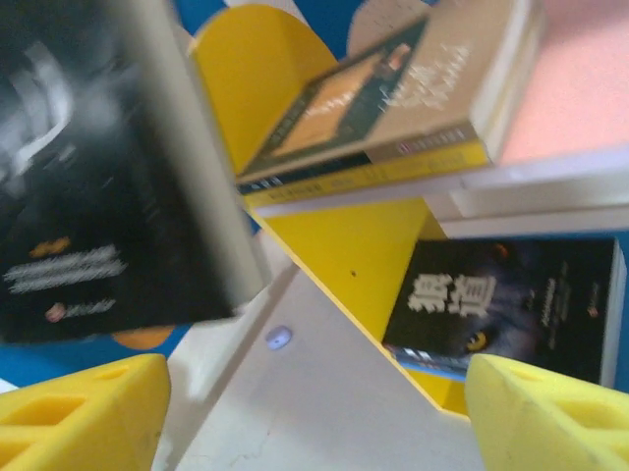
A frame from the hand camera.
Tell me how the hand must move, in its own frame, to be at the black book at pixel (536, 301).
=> In the end effector's own frame, reaching the black book at pixel (536, 301) takes a move of 8in right, 6in down and 9in forward.
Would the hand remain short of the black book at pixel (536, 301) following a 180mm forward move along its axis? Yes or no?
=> yes
